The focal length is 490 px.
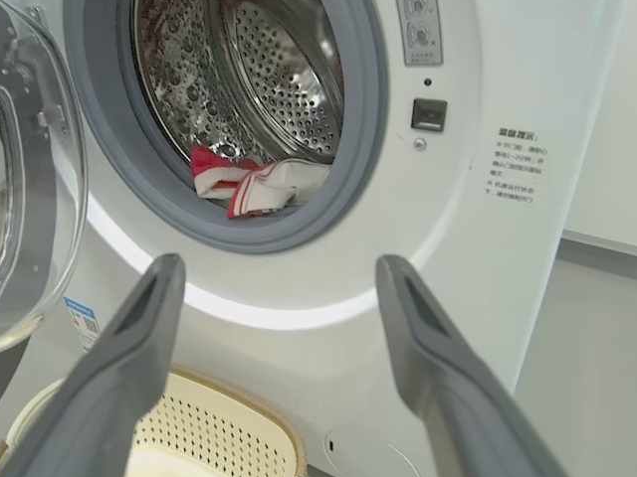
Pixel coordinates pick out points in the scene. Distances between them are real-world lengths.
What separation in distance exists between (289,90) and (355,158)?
445 millimetres

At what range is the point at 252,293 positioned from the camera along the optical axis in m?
0.489

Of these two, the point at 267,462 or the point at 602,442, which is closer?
the point at 267,462

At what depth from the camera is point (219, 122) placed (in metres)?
0.750

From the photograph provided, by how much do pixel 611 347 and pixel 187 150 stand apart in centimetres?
70.3

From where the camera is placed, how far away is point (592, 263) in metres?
0.994

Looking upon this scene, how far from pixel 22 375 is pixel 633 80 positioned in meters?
1.016

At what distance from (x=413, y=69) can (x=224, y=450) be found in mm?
464

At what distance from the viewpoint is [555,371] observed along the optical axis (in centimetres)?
75.6

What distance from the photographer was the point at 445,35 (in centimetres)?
30.6

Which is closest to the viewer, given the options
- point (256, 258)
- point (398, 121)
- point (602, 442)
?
point (398, 121)

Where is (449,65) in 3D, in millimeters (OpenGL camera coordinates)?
(77, 105, -313)

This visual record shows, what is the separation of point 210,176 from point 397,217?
231 millimetres

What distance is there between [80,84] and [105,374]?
455mm

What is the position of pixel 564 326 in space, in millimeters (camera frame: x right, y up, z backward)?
(395, -143, -838)

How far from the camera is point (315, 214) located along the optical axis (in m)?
0.406

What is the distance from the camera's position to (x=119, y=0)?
18.11 inches

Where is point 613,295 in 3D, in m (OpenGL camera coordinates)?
(0.510, -0.100, -0.911)

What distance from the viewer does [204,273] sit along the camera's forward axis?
1.663ft

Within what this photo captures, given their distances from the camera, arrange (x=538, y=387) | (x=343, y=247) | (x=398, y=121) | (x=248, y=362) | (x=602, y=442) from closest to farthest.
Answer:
1. (x=398, y=121)
2. (x=343, y=247)
3. (x=248, y=362)
4. (x=602, y=442)
5. (x=538, y=387)

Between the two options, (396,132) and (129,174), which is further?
(129,174)

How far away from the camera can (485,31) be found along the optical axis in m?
0.281

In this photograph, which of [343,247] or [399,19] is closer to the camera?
[399,19]
